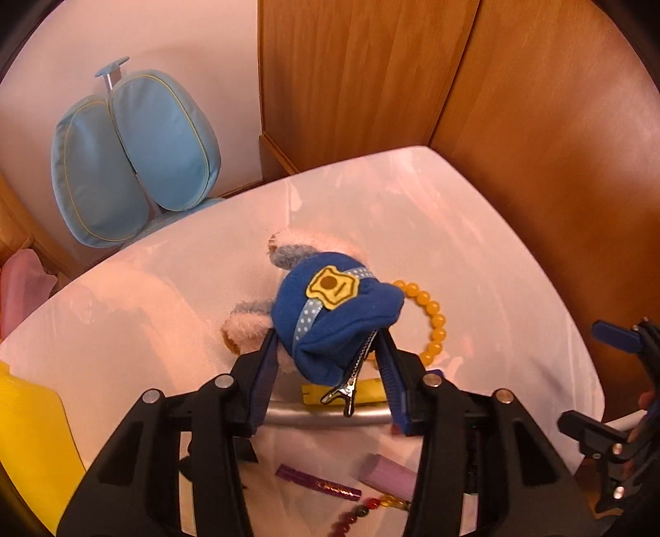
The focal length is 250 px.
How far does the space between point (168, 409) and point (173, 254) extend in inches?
6.87

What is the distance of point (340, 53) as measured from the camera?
0.364 metres

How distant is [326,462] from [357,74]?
1.813ft

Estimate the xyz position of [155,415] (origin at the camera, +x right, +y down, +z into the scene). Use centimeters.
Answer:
(-5.3, 4.4, 5.5)

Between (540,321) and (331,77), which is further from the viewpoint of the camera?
(331,77)

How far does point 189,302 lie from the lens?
0.597ft

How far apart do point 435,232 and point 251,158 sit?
1027 millimetres

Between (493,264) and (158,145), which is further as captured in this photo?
(158,145)

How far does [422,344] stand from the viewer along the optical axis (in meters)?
0.182

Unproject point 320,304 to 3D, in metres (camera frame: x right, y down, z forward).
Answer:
(-0.003, 0.013, 0.097)

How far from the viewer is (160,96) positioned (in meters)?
0.359

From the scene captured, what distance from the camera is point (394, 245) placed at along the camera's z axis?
227mm

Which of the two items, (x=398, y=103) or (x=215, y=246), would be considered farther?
(x=398, y=103)

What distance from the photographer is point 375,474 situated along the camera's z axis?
0.117 metres

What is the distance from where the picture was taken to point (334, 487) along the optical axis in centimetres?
12.1

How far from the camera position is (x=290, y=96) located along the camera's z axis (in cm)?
61.4

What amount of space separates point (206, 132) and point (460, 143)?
0.518 m
